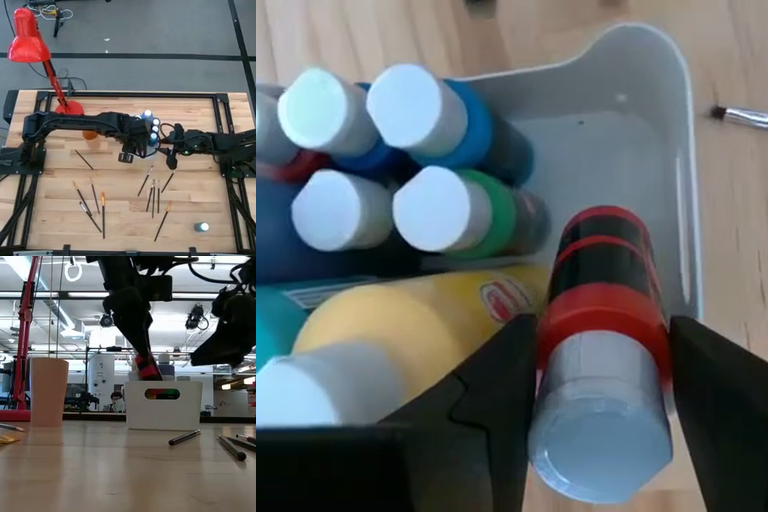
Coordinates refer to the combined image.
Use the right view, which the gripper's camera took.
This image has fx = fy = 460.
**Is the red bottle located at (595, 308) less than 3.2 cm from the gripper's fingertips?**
Yep

